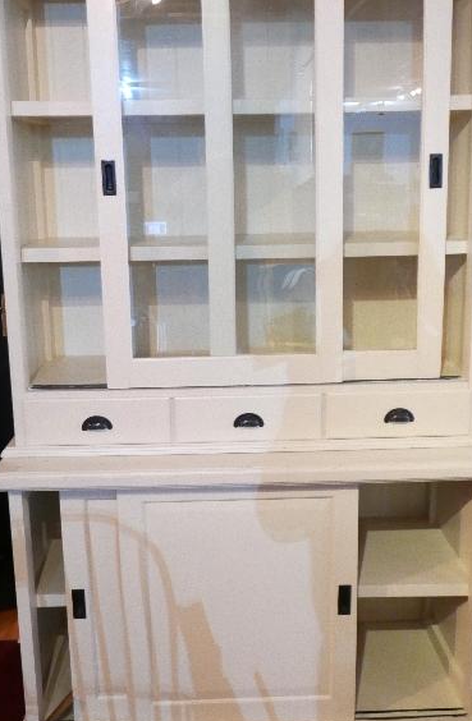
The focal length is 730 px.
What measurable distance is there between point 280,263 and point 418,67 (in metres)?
0.63

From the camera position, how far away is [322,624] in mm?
2044

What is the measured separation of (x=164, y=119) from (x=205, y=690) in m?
1.58

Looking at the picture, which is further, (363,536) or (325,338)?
(363,536)

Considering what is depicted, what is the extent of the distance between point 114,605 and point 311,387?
2.66 feet

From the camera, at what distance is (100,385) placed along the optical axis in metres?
2.02

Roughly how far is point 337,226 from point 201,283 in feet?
1.33

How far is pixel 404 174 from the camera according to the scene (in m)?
2.01

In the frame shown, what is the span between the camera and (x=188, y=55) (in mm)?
1937

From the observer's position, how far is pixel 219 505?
6.44 feet

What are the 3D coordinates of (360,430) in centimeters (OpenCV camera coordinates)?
(34, 19, 203)

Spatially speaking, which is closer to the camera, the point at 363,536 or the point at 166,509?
the point at 166,509

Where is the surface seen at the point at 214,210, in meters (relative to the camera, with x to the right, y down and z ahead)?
(-0.06, -0.41, 1.97)

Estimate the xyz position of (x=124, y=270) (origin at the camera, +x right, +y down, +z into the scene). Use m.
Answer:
(-0.30, -0.24, 1.95)

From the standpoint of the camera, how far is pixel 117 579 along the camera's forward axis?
6.65 ft

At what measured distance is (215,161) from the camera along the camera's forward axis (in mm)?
1942

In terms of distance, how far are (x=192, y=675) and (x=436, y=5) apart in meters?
1.91

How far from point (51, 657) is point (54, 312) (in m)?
1.07

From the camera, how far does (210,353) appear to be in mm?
2032

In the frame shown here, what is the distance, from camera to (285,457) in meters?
1.98
